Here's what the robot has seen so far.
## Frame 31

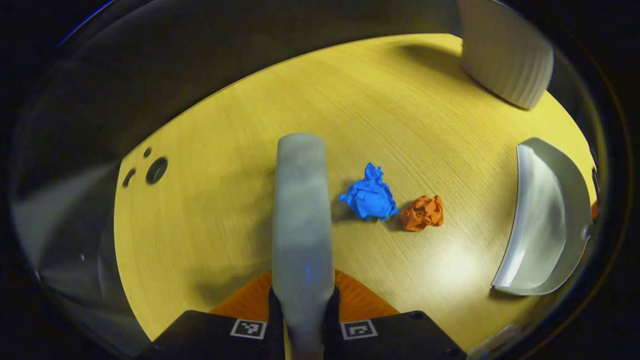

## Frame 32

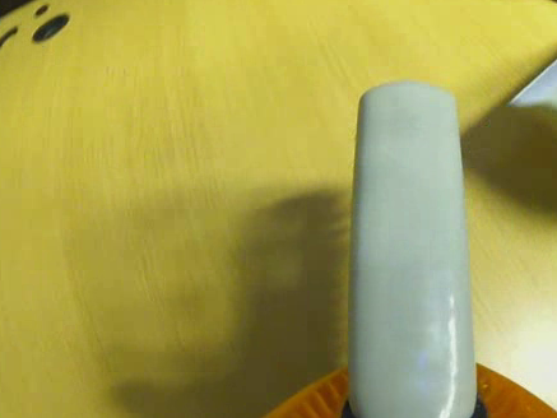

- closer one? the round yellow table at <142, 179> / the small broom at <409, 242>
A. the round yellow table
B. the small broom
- B.
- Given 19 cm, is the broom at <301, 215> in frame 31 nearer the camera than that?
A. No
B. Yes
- B.
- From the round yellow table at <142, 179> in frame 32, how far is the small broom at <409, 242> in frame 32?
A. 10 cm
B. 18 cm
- B.
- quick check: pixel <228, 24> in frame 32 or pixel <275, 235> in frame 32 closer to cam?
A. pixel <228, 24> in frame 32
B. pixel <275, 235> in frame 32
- B.
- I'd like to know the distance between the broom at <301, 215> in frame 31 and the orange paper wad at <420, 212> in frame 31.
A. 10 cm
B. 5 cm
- A.
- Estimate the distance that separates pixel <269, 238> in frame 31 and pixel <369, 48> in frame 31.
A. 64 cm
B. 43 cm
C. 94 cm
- B.
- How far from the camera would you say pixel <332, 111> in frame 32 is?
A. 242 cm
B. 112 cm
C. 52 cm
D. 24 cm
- D.
